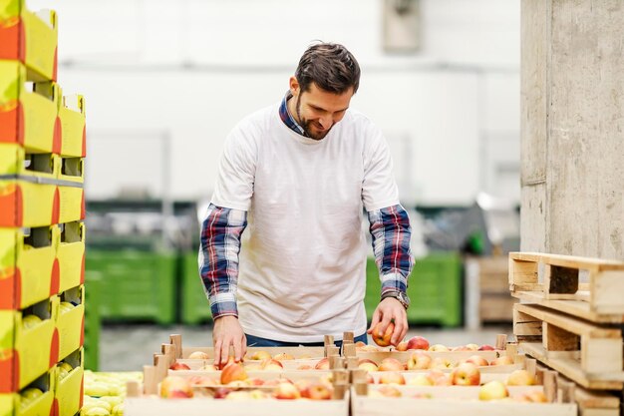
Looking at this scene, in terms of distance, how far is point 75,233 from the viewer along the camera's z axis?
8.24ft

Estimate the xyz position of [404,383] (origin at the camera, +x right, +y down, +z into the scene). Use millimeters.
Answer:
(246, 469, 2172)

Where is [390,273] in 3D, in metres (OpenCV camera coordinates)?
(0.27, 0.23, 2.80)

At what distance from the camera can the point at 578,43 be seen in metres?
2.95

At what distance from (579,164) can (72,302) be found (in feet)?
5.99

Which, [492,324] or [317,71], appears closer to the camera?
[317,71]

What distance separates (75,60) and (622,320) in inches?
443

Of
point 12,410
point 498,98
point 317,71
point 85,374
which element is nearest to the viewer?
point 12,410

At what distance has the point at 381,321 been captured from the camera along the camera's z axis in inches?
104

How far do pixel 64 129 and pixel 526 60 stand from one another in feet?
6.03

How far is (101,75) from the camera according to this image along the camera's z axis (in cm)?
1213

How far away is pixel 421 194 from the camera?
12.4m

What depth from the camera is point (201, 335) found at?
31.0 feet

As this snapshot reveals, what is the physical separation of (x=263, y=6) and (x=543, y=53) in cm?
980

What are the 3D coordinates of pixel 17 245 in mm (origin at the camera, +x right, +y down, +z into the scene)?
(-664, 85, 1831)

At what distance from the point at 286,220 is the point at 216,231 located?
27 cm

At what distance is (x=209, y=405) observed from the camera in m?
1.86

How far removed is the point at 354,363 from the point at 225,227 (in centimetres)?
81

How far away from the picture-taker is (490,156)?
1237 centimetres

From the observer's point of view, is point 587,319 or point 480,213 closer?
point 587,319

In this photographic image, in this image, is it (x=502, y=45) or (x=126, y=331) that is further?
(x=502, y=45)

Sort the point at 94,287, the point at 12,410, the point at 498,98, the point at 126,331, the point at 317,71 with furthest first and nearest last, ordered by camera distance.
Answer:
the point at 498,98
the point at 126,331
the point at 94,287
the point at 317,71
the point at 12,410

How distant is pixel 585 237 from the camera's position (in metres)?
2.95
